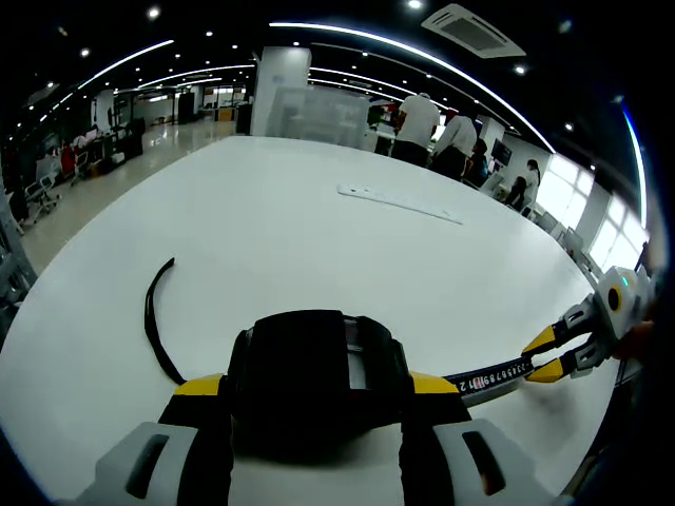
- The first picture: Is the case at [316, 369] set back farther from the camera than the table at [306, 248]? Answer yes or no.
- No.
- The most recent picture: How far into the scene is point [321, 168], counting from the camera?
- 47.4 cm.
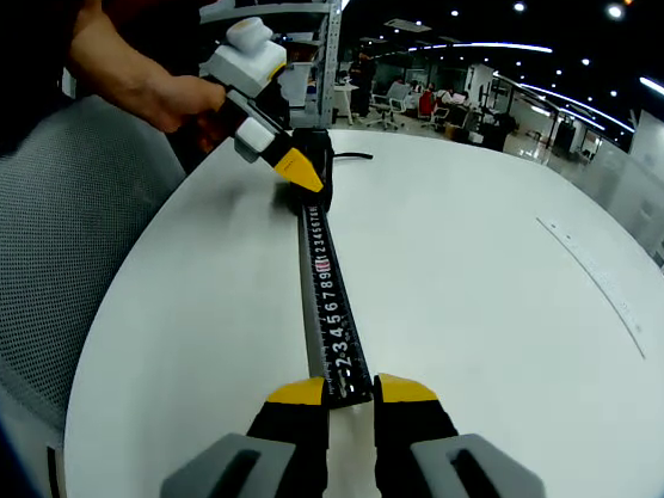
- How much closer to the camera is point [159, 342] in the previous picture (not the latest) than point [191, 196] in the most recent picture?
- 18.1 cm.
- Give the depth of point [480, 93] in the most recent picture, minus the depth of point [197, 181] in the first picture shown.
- 364.3 cm.
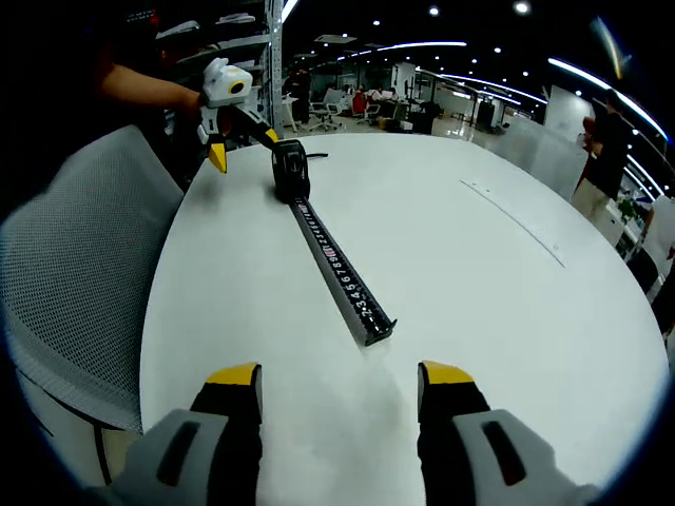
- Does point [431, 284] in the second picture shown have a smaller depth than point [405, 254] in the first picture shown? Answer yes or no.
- Yes.
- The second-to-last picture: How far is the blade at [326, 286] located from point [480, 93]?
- 601.0 cm.
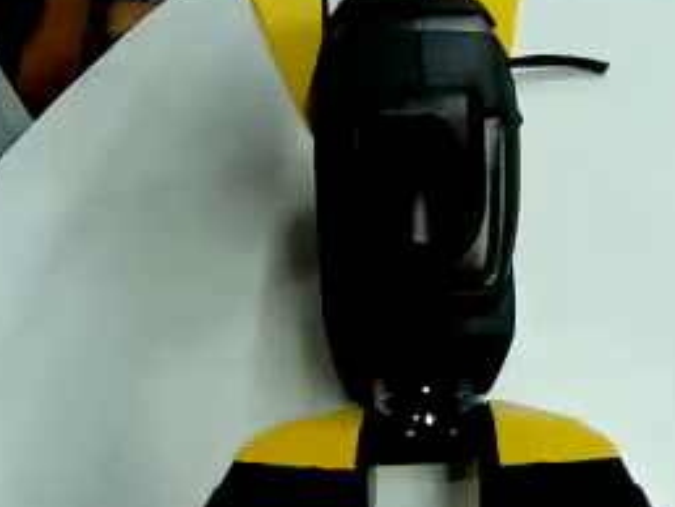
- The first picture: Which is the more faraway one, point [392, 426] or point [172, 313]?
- Point [172, 313].
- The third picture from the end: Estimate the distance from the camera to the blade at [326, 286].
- 17.1 cm.
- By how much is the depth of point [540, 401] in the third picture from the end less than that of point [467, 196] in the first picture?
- 45.4 cm.
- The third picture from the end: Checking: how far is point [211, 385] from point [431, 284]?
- 18.2 cm.
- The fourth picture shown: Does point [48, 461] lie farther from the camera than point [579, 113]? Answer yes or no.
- No.
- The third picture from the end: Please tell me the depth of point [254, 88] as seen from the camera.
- 21.4 cm.
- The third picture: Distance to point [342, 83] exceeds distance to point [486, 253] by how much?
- 403.1 cm.
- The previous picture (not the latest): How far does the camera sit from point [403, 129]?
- 382.4 cm.
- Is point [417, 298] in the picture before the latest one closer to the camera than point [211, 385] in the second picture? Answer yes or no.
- No.
